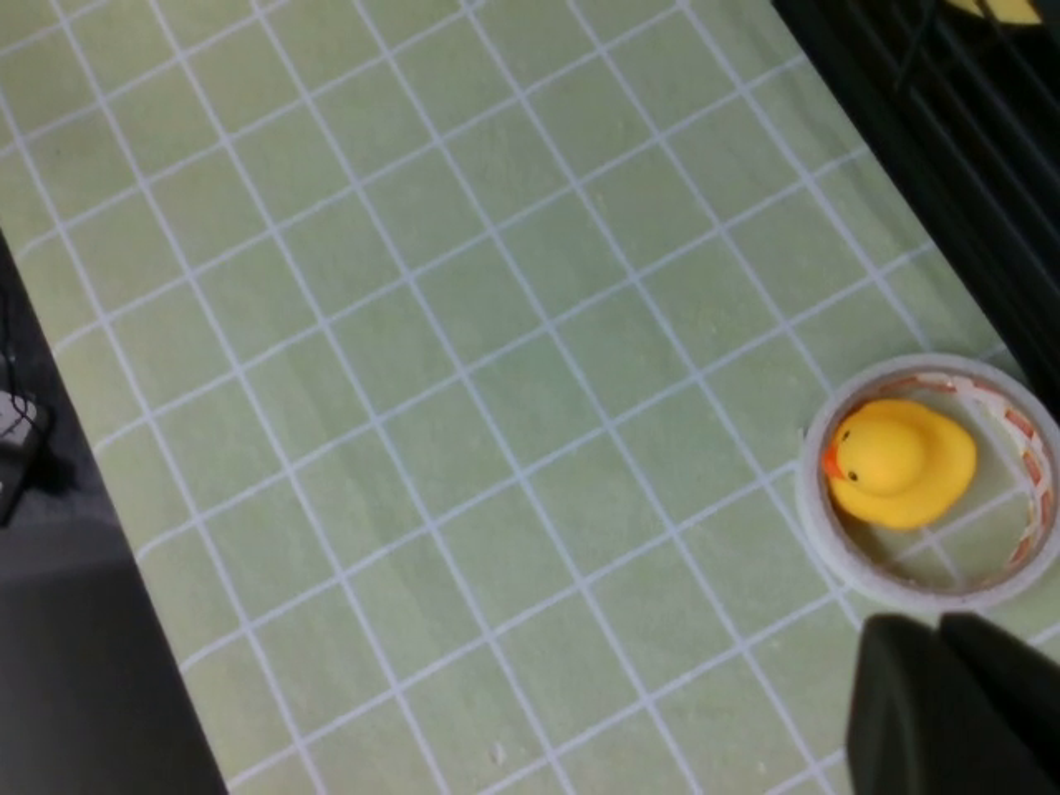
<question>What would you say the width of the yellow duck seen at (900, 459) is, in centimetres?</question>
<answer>5.0 centimetres</answer>
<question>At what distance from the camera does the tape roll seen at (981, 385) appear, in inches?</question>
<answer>14.6 inches</answer>
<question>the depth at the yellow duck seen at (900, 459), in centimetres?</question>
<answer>34.3 centimetres</answer>
